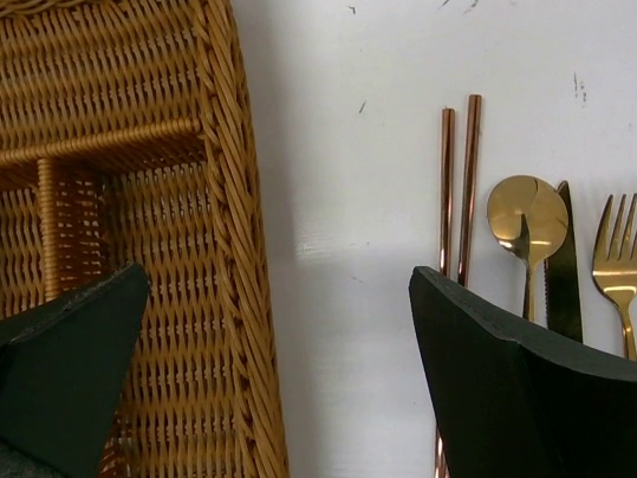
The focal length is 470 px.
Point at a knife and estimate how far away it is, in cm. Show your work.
Position in the image: (563, 291)
Edge pixels: (545, 262), (576, 261)
Apparent size = √((576 - 545)² + (262 - 261)²) = 31 px
Physical size ≈ 1.5 cm
Distance from the camera = focal length · physical size / apparent size = 470 · 1.5 / 31 = 22.7 cm
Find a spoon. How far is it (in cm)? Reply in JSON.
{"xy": [526, 213], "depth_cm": 24.5}
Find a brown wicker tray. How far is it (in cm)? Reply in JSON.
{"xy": [79, 143], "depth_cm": 22.7}
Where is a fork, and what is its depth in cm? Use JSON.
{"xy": [618, 256], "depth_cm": 23.7}
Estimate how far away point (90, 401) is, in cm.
11.0
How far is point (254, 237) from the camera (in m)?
0.26
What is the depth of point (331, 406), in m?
0.26
